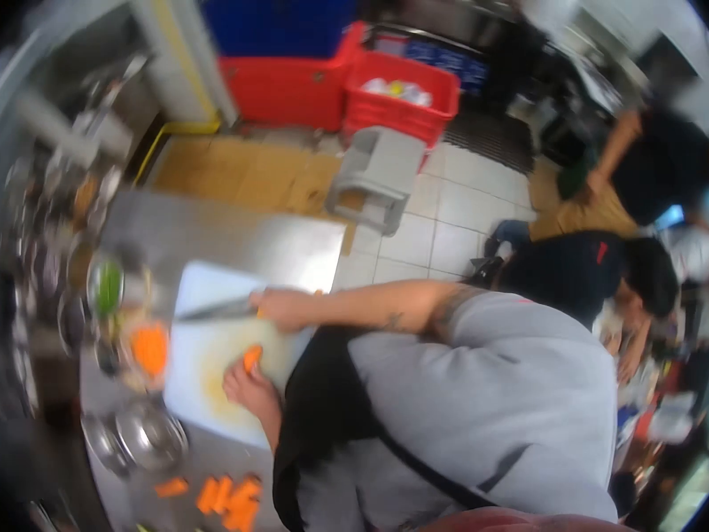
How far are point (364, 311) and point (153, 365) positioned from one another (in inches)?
21.26

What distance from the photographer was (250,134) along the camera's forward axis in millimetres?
1480

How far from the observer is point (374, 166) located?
45.80 inches

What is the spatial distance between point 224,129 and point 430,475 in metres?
1.872

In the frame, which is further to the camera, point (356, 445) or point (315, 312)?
point (315, 312)

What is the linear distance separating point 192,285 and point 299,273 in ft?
0.855

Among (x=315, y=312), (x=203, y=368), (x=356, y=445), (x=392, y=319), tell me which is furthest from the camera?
(x=203, y=368)

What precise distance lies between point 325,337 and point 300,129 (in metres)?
1.262

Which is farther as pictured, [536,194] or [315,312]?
[536,194]

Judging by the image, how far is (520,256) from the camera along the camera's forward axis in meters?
0.992

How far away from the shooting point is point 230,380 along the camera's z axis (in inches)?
18.55

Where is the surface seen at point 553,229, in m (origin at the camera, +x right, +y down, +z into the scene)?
(0.865, -0.156, 0.946)

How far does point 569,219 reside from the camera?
2.823 feet

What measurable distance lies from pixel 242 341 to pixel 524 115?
2.263m

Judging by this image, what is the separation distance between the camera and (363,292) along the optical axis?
0.409 metres

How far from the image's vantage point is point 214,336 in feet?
1.760

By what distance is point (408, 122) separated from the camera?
3.634 feet

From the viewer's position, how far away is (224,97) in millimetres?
1195

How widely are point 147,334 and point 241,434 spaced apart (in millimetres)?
334

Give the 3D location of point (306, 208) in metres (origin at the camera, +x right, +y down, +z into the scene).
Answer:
(-0.279, -0.332, 1.542)

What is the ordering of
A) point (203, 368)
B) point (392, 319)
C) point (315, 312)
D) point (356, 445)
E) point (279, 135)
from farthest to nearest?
point (279, 135) > point (203, 368) > point (315, 312) > point (392, 319) > point (356, 445)

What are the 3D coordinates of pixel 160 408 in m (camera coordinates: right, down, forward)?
(-0.484, 0.354, 0.478)

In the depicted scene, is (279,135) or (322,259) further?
(279,135)
